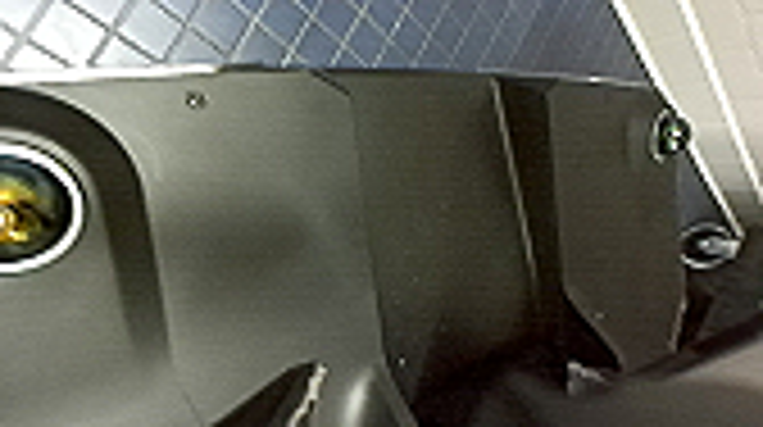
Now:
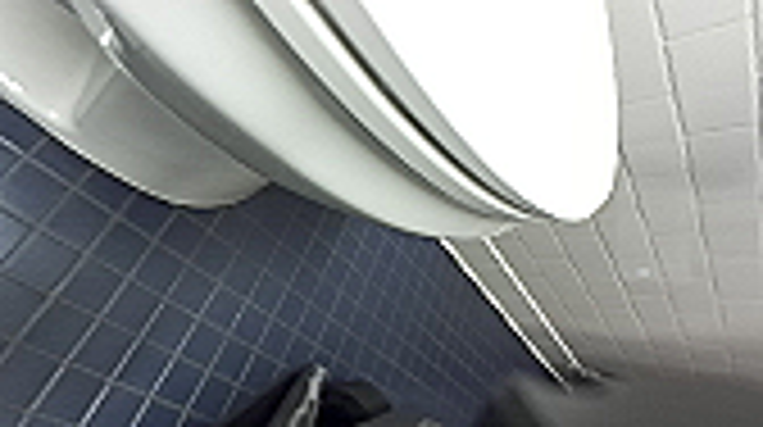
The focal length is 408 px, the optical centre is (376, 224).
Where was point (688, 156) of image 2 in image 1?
out of view
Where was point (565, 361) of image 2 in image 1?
[745, 184]
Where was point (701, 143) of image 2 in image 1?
out of view
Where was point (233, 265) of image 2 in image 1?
out of view
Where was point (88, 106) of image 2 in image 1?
out of view
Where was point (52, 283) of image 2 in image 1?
out of view
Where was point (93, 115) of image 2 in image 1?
out of view
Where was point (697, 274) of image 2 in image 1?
out of view
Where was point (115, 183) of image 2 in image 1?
out of view
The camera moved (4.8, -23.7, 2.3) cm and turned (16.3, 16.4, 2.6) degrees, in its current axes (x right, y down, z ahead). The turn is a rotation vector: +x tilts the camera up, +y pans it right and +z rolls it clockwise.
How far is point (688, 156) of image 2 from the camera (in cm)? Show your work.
Same point in image 1: out of view, so can't triangulate
Depth by eye ≈ 55.1 cm
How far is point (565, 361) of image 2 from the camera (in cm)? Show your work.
Same point in image 1: (745, 184)
Lens distortion: small
Without the rotation = (745, 184) rotated by (-16.3, -16.4, -2.6) degrees = (575, 287)
Disparity in y = 287 − 361 = -74 px
Pixels from centre = 287 − 224 = 63 px
Depth = (focal length × move down − pixels from centre × move ahead) / disparity = (408 × (-23.7) − 63 × 2.3) / (-74) = (-9669.6 − 144.9) / (-74) = -9814.5 / (-74) = 132.6 cm
